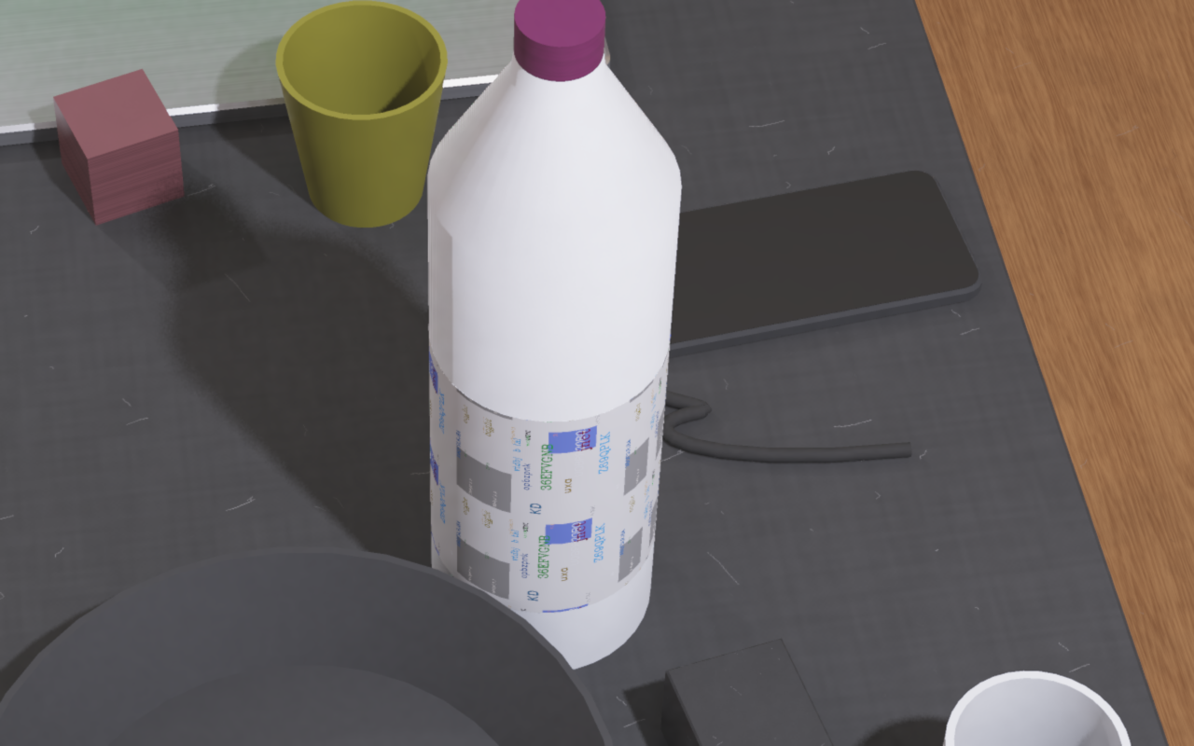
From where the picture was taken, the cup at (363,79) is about 4.6 ft away.
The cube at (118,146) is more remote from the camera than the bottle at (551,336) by 0.9 ft.
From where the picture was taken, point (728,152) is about 4.7 ft away.
